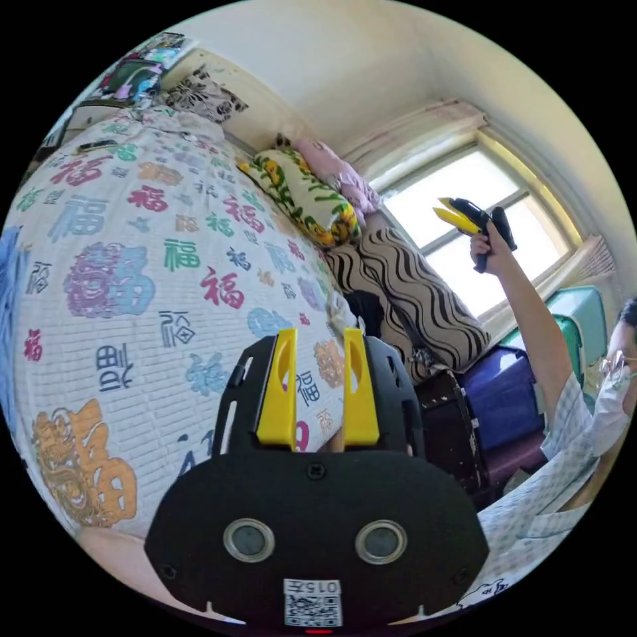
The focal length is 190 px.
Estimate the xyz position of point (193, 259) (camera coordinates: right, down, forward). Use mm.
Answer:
(-329, -171, 396)

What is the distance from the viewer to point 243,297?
0.487 meters

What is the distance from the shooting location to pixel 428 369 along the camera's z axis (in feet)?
3.477

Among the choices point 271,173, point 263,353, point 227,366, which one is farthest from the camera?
point 271,173

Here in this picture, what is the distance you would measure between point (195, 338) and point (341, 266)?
1117 millimetres

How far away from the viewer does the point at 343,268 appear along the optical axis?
1.264 meters

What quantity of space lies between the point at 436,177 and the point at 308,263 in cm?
185.8

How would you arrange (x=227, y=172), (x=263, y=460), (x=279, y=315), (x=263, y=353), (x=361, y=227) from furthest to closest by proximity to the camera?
(x=361, y=227), (x=227, y=172), (x=279, y=315), (x=263, y=353), (x=263, y=460)

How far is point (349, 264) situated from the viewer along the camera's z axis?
1.262 metres

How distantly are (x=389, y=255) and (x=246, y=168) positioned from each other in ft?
3.855

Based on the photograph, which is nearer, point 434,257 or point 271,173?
point 271,173

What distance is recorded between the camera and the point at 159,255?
1.037ft

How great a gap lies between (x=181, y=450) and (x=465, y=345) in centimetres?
128.8

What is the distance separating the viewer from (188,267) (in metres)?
0.376

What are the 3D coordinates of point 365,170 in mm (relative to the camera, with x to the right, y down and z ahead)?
(439, -1535, 1439)

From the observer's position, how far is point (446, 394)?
68.4cm

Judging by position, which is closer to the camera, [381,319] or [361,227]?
[381,319]

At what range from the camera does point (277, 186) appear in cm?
108.3

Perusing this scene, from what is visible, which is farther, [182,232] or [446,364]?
[446,364]

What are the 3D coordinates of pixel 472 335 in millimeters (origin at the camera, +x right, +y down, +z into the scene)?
(909, 58, 896)

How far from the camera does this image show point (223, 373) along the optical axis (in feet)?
1.121

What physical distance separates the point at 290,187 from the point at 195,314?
1194 millimetres

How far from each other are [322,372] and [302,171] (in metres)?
1.352
